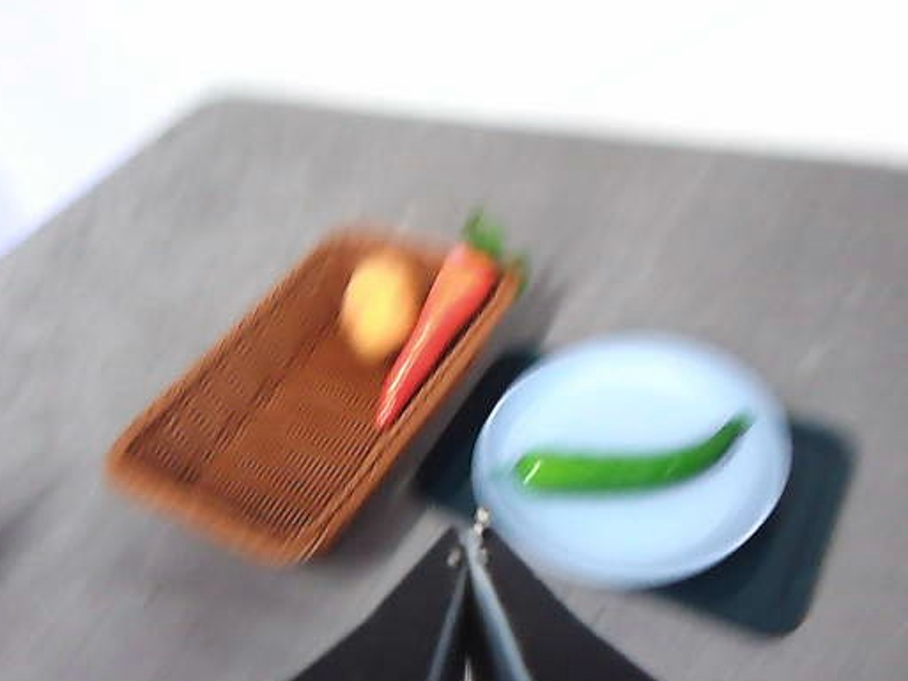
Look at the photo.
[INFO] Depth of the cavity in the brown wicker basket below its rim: 0.056 m
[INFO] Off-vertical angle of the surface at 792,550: 86 deg
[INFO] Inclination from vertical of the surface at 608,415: 87 deg
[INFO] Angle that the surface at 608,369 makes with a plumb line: 59 deg
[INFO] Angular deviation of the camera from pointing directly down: 47 deg
